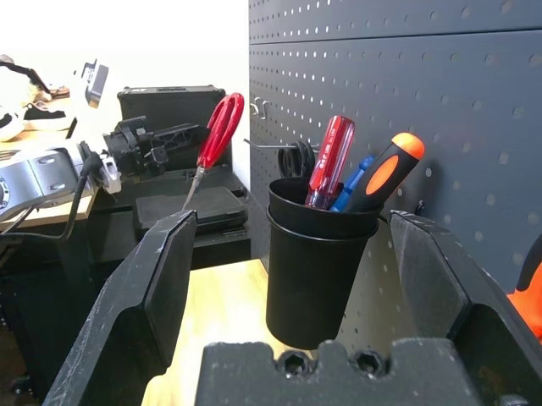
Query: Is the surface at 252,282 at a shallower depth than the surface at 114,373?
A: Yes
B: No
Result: B
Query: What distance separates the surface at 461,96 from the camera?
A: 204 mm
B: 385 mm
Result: A
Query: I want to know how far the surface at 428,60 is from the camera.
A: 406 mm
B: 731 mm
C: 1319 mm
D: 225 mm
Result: D
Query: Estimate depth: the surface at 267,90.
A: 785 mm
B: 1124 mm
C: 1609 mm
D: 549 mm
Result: D
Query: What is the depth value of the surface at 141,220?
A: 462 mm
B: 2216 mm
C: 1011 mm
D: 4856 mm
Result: C
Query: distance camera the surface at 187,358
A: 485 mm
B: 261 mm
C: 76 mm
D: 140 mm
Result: A
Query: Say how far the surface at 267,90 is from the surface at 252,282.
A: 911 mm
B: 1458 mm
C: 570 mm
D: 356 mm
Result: D
